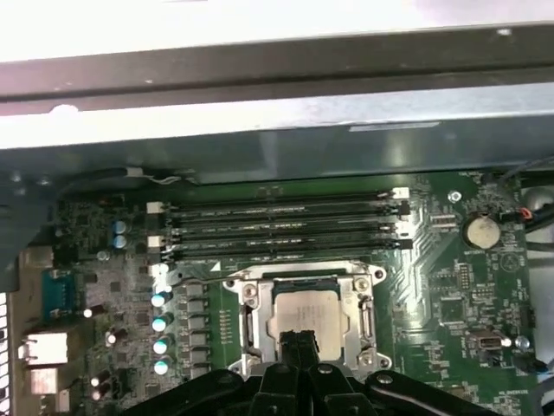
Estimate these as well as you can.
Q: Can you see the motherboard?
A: yep
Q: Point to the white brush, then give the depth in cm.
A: not in frame
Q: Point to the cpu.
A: (x=305, y=316)
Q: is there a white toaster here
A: nope
